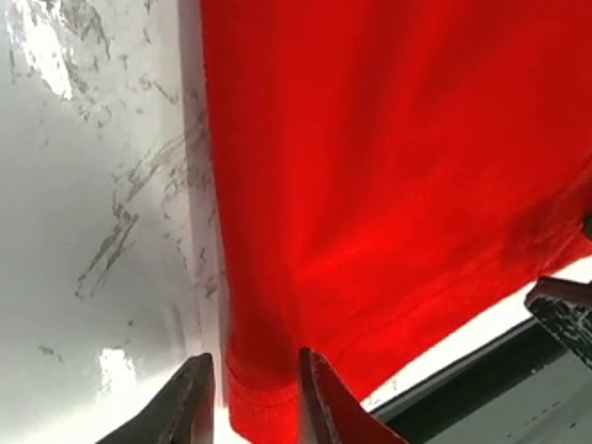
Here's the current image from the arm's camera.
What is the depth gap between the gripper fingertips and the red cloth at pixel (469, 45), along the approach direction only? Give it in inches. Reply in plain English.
2.1 inches ahead.
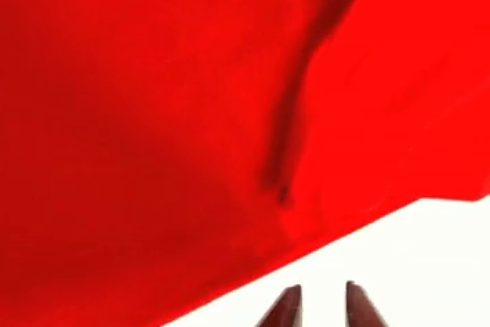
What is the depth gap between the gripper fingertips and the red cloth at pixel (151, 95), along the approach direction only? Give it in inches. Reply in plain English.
0.5 inches ahead.
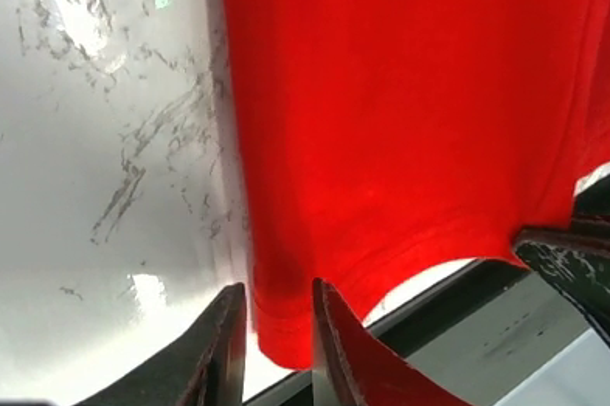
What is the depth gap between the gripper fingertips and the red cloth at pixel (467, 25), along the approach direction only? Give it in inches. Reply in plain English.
2.2 inches ahead.
